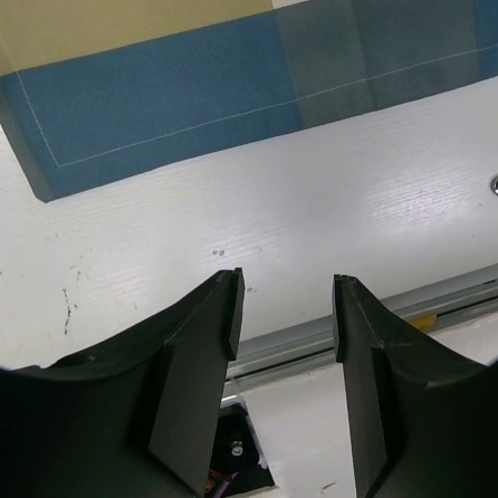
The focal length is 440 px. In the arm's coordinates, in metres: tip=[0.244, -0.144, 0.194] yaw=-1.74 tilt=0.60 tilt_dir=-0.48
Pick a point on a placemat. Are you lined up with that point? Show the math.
Placemat: at (122, 68)
Spot straight below the gripper: (244, 179)
Offset right in the picture ≈ -0.075 m
Offset up in the picture ≈ 0.076 m
Picture right, in the arm's axes = (cos(yaw), sin(yaw)) = (cos(-1.74), sin(-1.74)) = (-0.168, -0.986)
Picture up, in the arm's axes = (-sin(yaw), cos(yaw)) = (0.986, -0.168)
Move = offset right · picture right + offset up · picture up = -0.075 · (-0.168, -0.986) + 0.076 · (0.986, -0.168) = (0.088, 0.061) m
Goal = tip + move = (0.244, -0.144) + (0.088, 0.061) = (0.332, -0.083) m
Distance to move = √(0.088² + 0.061²) = 0.107 m
Lined up (within 0.02 m)? 0.107 ≥ 0.02, so no
